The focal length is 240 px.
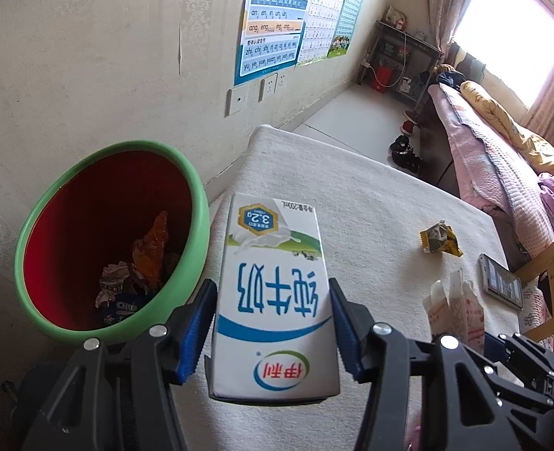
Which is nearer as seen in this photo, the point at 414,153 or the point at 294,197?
the point at 294,197

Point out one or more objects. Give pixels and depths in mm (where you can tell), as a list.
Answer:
- table [369,197]: 323 mm
- trash bin [190,197]
- milk carton [277,290]: 102 mm

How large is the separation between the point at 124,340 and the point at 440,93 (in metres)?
1.988

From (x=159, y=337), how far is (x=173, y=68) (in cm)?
49.1

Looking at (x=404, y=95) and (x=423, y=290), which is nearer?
(x=423, y=290)

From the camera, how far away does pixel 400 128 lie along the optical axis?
5.088ft

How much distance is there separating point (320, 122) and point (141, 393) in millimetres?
1448

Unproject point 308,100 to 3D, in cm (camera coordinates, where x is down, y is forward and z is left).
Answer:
(-68.3, 118.5, -17.7)

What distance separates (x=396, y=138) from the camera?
142.8 centimetres

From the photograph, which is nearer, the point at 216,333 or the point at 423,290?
the point at 216,333

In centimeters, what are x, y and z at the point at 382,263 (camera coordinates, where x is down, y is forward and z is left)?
(4.4, 26.2, -12.4)

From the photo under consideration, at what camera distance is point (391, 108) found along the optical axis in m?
1.771

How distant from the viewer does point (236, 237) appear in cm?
11.6

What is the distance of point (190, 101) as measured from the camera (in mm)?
477

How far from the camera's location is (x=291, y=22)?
58.9cm

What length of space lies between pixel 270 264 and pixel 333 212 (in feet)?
0.654

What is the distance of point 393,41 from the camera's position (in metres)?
1.659

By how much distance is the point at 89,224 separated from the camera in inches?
10.98
